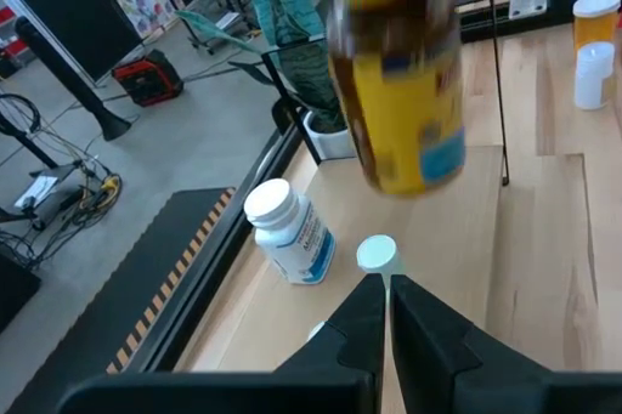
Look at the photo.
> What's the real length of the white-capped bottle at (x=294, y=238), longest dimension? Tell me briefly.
The longest visible dimension of the white-capped bottle at (x=294, y=238) is 0.092 m.
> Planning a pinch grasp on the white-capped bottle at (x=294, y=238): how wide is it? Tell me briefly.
The width of the white-capped bottle at (x=294, y=238) is 0.050 m.
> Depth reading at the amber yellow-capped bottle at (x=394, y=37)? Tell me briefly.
The amber yellow-capped bottle at (x=394, y=37) has a depth from the camera of 0.185 m.
